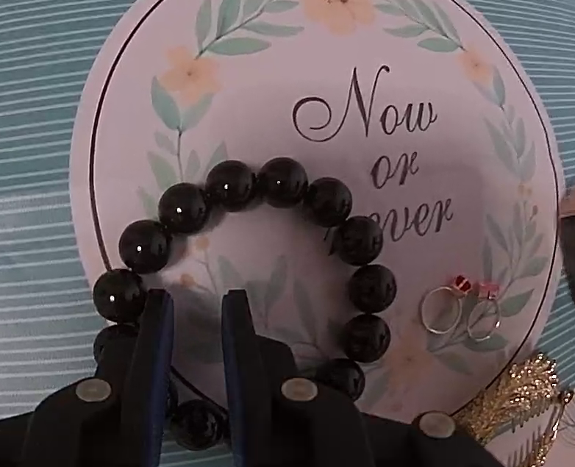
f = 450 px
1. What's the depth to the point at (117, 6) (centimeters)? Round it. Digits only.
14
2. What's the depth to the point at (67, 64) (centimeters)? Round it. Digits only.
13
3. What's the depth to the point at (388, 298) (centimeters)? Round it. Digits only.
14
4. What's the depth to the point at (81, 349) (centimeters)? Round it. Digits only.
12
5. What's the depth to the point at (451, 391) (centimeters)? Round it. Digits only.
15
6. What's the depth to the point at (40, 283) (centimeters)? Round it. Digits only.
12
